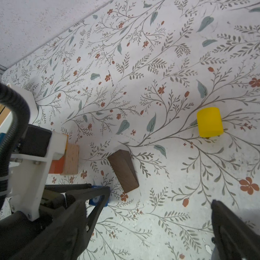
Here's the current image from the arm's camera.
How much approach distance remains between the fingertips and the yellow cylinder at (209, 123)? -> approx. 10.3 cm
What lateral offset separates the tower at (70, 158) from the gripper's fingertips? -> 15.6 cm to the left
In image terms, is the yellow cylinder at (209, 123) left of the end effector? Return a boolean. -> false
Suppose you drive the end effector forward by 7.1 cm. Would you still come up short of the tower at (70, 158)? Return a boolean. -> true
